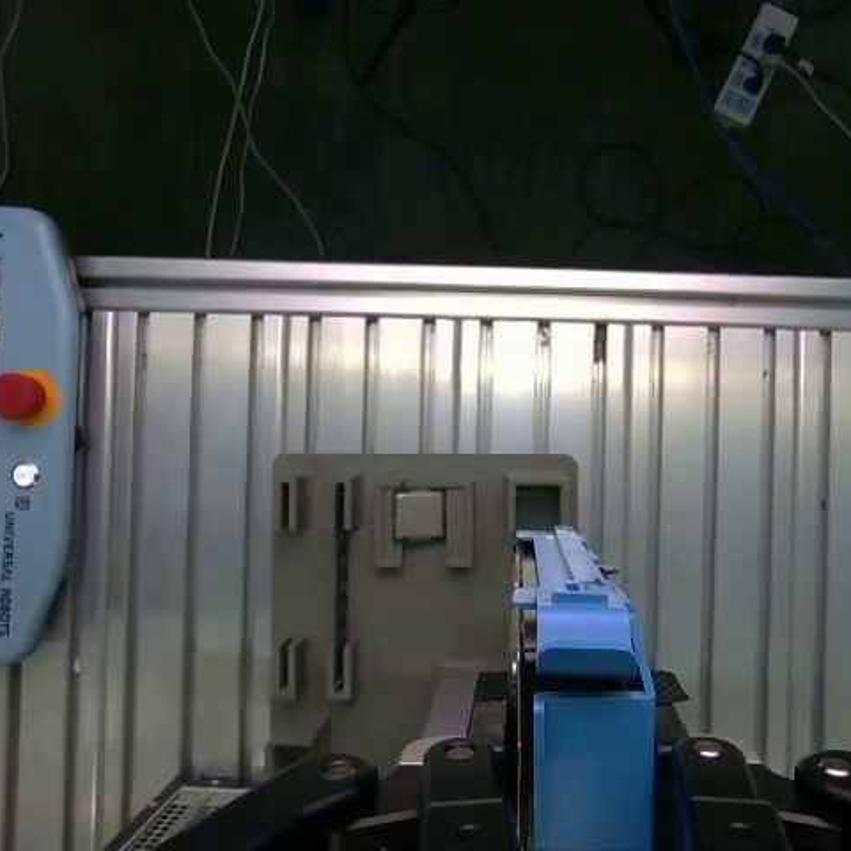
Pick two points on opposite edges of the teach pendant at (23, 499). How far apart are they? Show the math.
Actual size ~ 29.2 cm
Endpoints: (23, 210), (23, 658)
Size in the image = 658 - 210 = 448 px
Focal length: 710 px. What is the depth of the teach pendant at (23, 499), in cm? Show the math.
Distance = focal length * actual size / size in the image = 710 * 29.2 / 448 = 46.3 cm
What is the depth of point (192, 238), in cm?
131.6
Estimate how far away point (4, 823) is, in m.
0.479
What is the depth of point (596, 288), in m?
0.495
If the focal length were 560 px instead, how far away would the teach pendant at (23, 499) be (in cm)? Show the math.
Distance = focal length * actual size / size in the image = 560 * 29.2 / 448 = 36.5 cm
